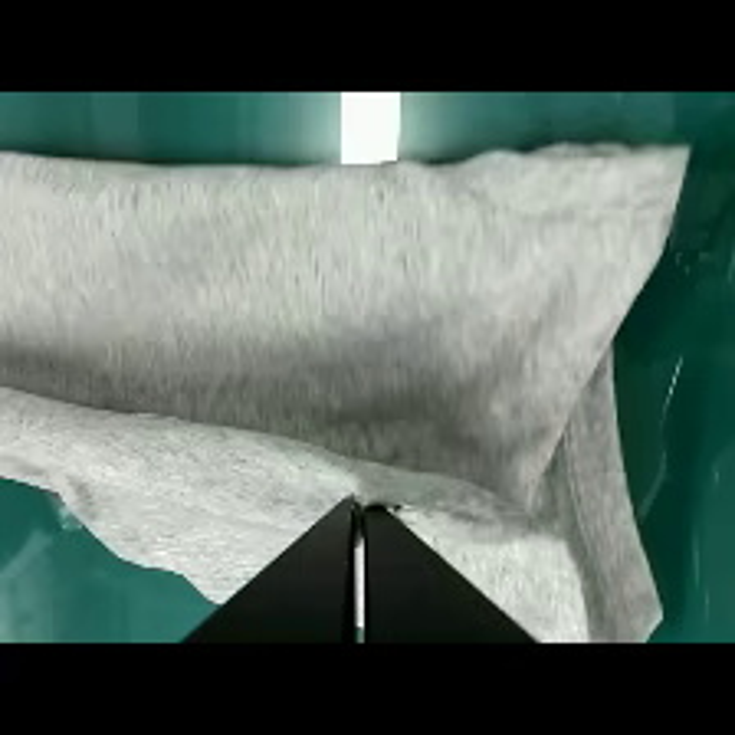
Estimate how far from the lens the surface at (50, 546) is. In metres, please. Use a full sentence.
In camera coordinates, the surface at (50, 546) has a depth of 0.353 m.
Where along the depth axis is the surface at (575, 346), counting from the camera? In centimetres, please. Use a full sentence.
The surface at (575, 346) is at a depth of 24.0 cm.
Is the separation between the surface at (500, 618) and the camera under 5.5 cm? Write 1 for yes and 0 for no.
0
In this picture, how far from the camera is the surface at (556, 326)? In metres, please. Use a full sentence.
The depth of the surface at (556, 326) is 0.241 m.
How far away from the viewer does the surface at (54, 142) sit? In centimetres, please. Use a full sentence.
From the viewpoint of this photo, the surface at (54, 142) is 30.6 cm away.
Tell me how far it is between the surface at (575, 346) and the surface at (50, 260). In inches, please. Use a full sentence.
The surface at (575, 346) and the surface at (50, 260) sit about 7.6 in from each other.
